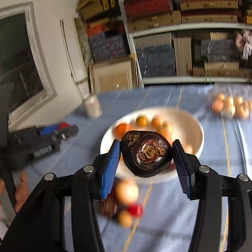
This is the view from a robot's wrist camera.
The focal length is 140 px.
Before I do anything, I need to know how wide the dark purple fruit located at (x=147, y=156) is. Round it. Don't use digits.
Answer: Four centimetres
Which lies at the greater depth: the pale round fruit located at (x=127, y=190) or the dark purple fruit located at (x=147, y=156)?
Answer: The pale round fruit
